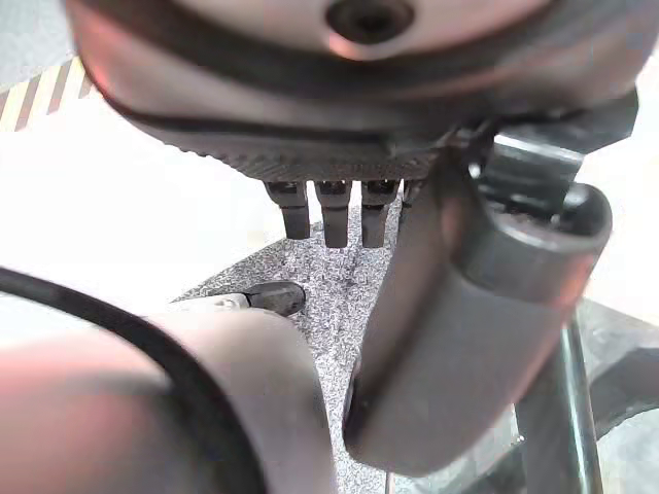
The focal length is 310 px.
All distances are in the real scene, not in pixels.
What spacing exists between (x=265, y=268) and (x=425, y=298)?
1.838 ft

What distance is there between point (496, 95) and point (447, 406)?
0.064m

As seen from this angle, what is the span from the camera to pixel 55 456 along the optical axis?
5.1 centimetres

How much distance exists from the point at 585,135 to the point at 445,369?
50mm

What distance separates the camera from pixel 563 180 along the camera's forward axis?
52 millimetres

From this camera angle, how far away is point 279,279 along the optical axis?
599 millimetres

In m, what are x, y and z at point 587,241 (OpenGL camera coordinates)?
(0.038, 0.003, -0.050)

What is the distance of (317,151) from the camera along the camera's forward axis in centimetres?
6.3

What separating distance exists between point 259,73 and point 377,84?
0.019 metres

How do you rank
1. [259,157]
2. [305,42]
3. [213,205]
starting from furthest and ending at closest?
[213,205] → [259,157] → [305,42]

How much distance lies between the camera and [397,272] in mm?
70

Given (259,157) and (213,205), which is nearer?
(259,157)

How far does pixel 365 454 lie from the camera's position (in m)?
0.094

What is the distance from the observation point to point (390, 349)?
72 mm

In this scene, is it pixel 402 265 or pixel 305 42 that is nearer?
pixel 305 42

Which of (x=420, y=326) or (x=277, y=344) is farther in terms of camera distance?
(x=277, y=344)

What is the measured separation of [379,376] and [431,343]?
0.068ft

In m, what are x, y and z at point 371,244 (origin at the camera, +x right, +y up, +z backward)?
(0.015, 0.011, -0.192)

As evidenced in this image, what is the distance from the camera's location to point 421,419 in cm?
7.8

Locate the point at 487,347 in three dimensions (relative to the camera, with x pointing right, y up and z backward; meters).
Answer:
(0.027, -0.017, -0.061)

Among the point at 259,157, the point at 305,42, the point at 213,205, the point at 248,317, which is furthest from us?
the point at 213,205

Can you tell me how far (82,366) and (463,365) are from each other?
8.1cm

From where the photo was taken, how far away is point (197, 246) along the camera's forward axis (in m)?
0.623
